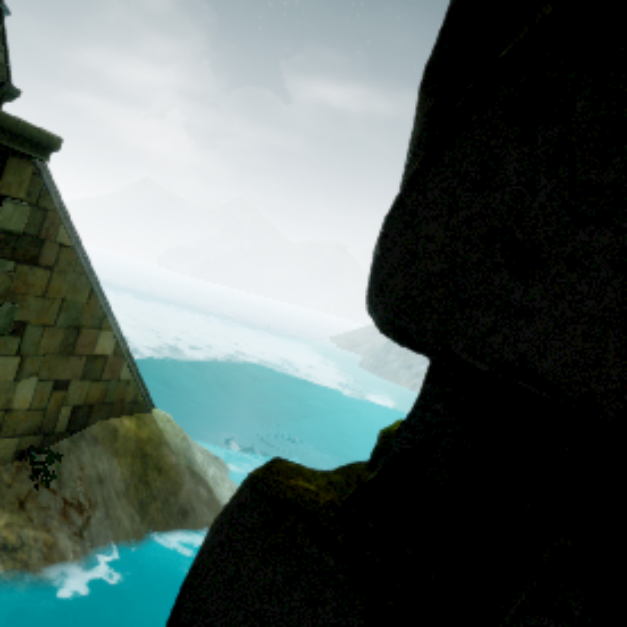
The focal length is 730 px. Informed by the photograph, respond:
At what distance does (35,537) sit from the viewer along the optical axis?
9604 millimetres

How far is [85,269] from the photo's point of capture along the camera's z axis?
10237mm

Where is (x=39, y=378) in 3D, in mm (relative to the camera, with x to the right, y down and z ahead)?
(-3709, 805, 10066)

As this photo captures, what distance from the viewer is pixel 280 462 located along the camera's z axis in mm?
3016

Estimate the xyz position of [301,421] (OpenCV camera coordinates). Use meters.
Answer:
(-0.71, 6.16, 46.22)

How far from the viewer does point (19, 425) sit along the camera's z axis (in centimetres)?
999

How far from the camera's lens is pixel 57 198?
9438 mm

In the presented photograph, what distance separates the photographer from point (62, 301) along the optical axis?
1001 centimetres

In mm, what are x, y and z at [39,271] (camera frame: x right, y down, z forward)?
(-3556, -600, 9414)

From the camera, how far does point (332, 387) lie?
57.6 metres

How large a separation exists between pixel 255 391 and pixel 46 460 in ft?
166

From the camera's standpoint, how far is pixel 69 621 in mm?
8954

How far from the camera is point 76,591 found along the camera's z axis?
940 centimetres
